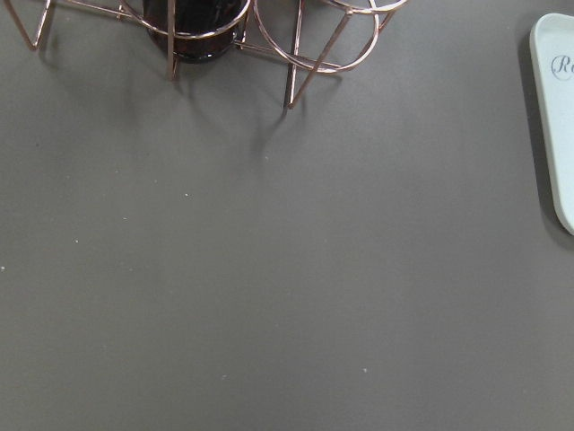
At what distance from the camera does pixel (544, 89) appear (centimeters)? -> 38.8 centimeters
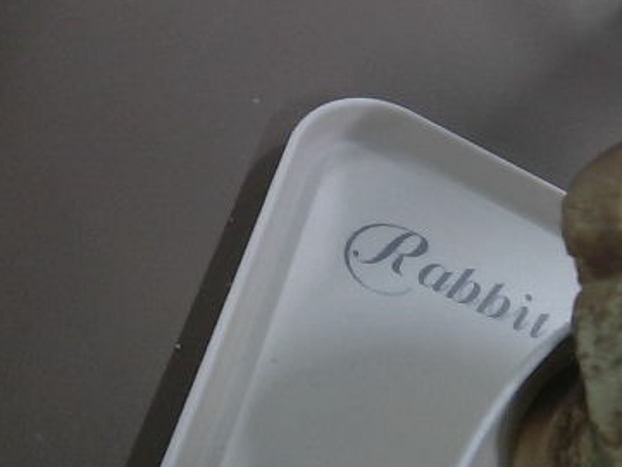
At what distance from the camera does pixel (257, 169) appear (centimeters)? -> 25.3 centimeters
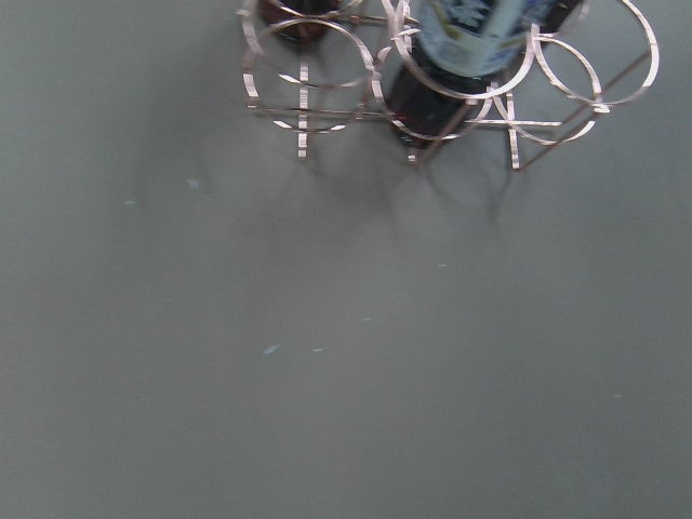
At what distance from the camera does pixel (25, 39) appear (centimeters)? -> 37.2 centimeters
